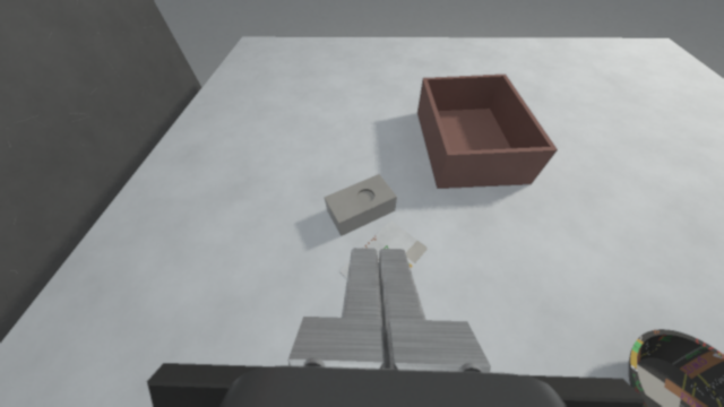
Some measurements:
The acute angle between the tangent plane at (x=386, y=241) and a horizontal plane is 0 degrees.
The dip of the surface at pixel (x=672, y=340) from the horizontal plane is 60 degrees.
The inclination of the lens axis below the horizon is 54 degrees.
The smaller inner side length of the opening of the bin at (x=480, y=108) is 11.2 centimetres.
